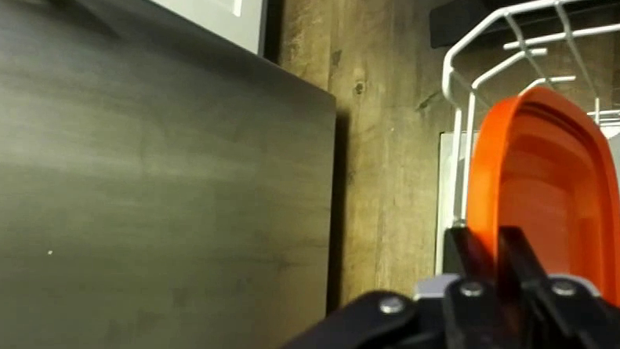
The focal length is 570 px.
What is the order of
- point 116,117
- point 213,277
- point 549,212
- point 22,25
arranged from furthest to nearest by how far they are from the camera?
point 213,277
point 116,117
point 22,25
point 549,212

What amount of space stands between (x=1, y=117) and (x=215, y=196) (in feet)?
1.059

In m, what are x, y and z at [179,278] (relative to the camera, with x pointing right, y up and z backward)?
(-0.183, -0.150, -0.842)

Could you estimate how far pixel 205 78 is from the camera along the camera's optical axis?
2.983ft

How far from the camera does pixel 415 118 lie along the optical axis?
1217mm

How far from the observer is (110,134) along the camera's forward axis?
0.765 metres

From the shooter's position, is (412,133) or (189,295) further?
(412,133)

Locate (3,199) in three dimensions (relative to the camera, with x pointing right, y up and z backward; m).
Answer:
(-0.319, -0.028, -0.652)

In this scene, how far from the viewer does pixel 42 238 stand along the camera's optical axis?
26.88 inches

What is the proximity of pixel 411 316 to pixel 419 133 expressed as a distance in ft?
3.671

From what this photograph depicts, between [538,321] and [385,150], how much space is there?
1133 millimetres

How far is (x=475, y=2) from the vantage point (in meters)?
1.144

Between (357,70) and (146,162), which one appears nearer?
(146,162)

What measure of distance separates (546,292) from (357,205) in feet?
3.756

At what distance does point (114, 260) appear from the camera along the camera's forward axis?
29.75 inches

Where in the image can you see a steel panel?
(114, 205)

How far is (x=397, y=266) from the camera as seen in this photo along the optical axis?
1.199 m

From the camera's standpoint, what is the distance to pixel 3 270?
0.646 m
